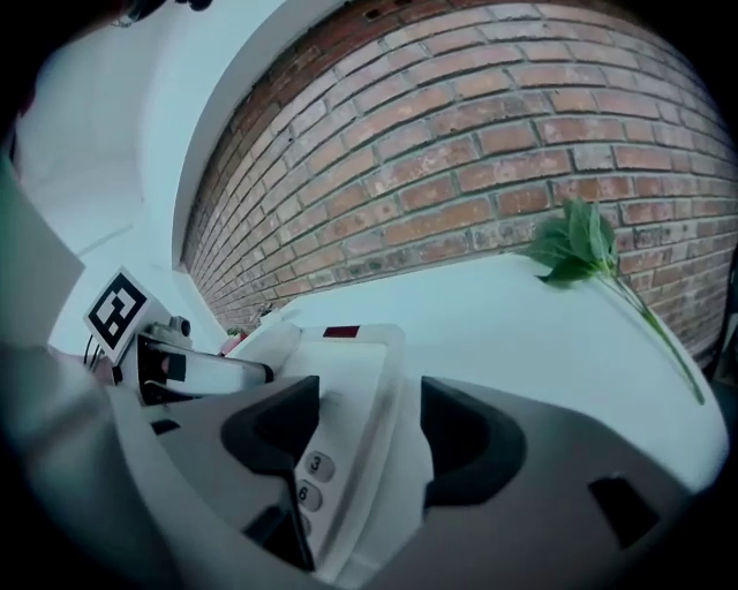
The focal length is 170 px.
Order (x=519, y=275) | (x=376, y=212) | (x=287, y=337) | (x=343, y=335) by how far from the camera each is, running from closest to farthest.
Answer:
(x=343, y=335)
(x=287, y=337)
(x=519, y=275)
(x=376, y=212)

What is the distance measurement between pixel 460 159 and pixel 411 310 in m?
0.285

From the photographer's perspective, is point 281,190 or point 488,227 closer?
point 488,227

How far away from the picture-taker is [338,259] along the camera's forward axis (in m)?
0.464

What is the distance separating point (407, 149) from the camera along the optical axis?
0.271 m

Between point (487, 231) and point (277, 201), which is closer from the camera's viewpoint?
point (487, 231)

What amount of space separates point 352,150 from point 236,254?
69.0 cm

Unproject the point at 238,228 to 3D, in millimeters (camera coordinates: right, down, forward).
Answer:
(-529, -259, 590)

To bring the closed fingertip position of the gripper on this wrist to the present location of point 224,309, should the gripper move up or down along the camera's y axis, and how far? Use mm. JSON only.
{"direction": "down", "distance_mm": 84}

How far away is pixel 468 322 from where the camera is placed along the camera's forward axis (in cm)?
19.4

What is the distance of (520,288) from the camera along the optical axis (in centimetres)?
19.4

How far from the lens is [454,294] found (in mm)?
256

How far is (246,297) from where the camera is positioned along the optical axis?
2.769 ft

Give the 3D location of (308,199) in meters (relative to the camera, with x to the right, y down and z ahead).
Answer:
(-0.155, -0.240, 0.410)

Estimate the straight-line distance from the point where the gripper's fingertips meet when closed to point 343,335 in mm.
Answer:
39

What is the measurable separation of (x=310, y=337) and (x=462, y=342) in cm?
15.8

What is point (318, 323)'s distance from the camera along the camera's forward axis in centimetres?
36.4

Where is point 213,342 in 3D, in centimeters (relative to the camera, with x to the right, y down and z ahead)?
(-166.4, 54.7, 148.0)

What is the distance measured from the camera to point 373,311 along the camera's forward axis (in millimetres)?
325

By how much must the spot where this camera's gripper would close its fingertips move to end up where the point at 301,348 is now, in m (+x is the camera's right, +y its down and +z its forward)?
(-0.055, 0.000, 0.046)

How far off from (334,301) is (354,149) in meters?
0.356

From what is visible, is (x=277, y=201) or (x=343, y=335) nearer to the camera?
(x=343, y=335)

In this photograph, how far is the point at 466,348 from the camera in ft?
0.535

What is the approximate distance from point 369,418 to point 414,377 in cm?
8.9

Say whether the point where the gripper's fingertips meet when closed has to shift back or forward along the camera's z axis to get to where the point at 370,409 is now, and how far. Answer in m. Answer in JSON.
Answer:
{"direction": "back", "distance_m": 0.019}

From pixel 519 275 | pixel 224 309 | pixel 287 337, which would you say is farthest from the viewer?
pixel 224 309

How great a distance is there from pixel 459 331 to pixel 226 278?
1.157m
